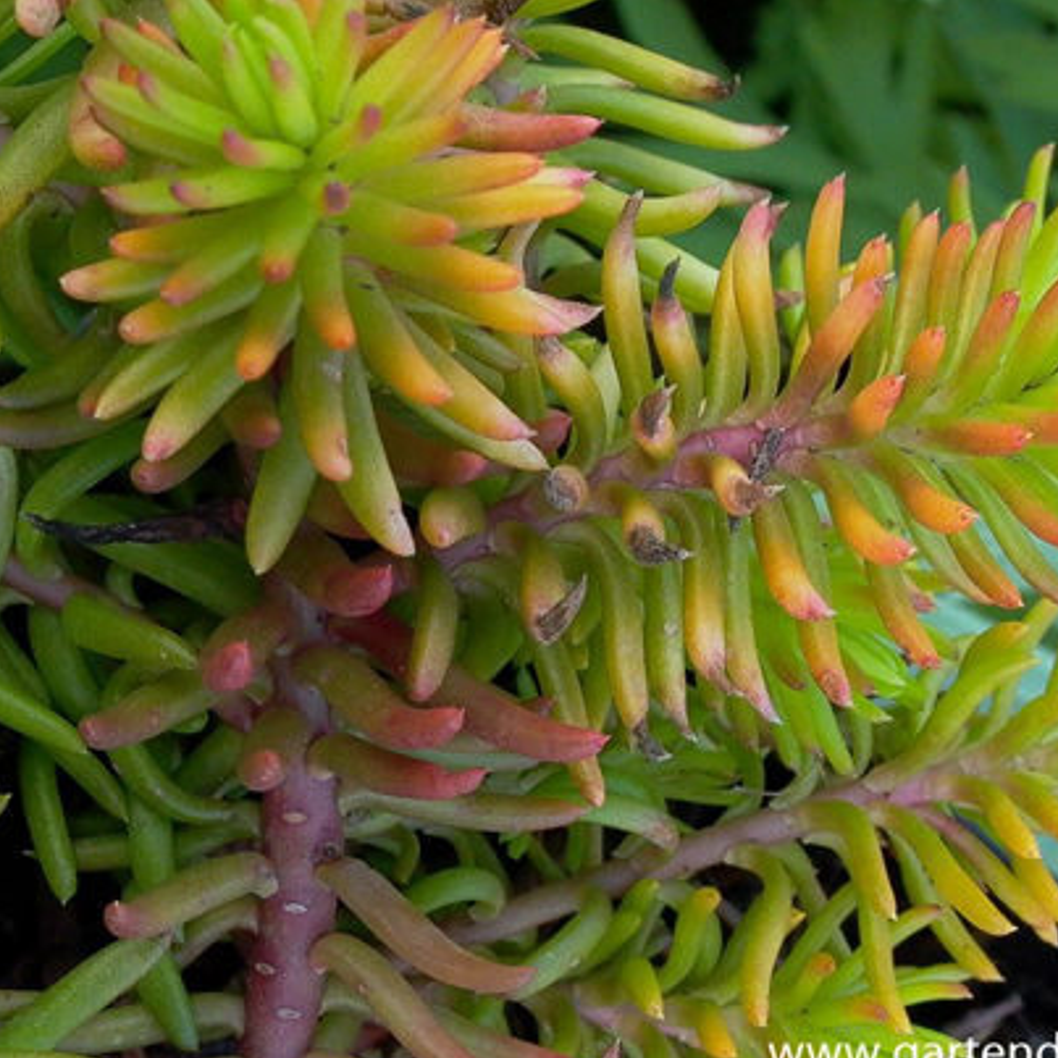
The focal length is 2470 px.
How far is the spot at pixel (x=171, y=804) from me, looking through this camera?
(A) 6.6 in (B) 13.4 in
A
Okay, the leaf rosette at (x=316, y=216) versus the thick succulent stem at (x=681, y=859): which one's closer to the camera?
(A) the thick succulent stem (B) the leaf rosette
B
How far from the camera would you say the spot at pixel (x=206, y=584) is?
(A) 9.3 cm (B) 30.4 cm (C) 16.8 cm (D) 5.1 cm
C
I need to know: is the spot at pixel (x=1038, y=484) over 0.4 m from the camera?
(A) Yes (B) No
B
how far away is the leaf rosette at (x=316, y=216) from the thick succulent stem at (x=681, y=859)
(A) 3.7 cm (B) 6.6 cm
B
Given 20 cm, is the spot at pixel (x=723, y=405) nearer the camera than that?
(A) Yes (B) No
A
